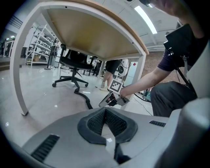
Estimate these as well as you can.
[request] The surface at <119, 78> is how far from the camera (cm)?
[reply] 287.5 cm
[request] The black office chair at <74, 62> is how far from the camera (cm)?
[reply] 59.0 cm
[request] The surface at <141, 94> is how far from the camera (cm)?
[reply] 204.8 cm
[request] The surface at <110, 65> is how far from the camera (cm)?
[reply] 93.1 cm
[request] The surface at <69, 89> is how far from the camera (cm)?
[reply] 70.5 cm
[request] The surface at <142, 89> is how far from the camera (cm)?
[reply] 25.1 cm
